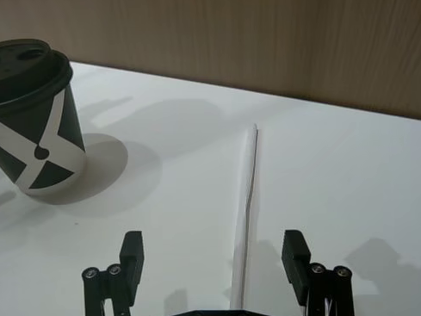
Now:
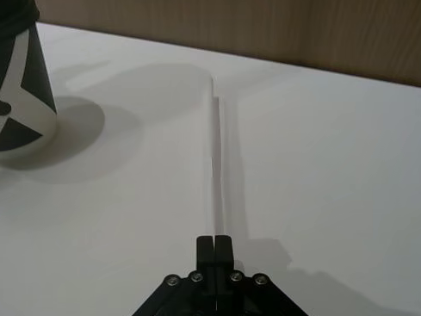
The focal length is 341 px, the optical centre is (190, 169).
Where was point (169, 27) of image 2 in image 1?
[183, 65]
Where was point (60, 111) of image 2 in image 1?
[88, 148]
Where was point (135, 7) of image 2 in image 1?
[152, 48]
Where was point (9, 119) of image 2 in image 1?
[47, 161]
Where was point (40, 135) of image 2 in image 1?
[72, 173]
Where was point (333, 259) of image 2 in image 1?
hidden
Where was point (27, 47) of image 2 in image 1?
[63, 102]
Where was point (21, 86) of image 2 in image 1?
[58, 134]
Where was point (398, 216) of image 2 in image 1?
[392, 245]
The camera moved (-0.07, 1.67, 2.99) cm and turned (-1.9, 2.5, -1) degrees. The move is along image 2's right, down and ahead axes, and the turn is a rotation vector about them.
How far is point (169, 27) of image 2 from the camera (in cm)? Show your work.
Match in image 1: (183, 65)
Lens distortion: small
Without the rotation = (183, 65) rotated by (1.9, -2.5, 1) degrees = (170, 52)
Parallax in y = 52 − 27 = 25 px
Pixels from centre = 52 − 169 = -117 px
Depth = (focal length × move down − pixels from centre × move ahead) ÷ parallax = (341 × 1.67 − (-117) × 2.99) ÷ 25 = (569.47 − (-349.83)) ÷ 25 = 919.3 ÷ 25 = 36.8 cm
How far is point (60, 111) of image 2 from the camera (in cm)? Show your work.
Match in image 1: (88, 148)
Lens distortion: small
Without the rotation = (88, 148) rotated by (1.9, -2.5, 1) degrees = (72, 134)
Parallax in y = 134 − 111 = 23 px
Pixels from centre = 134 − 169 = -35 px
Depth = (focal length × move down − pixels from centre × move ahead) ÷ parallax = (341 × 1.67 − (-35) × 2.99) ÷ 23 = (569.47 − (-104.65)) ÷ 23 = 674.12 ÷ 23 = 29.3 cm
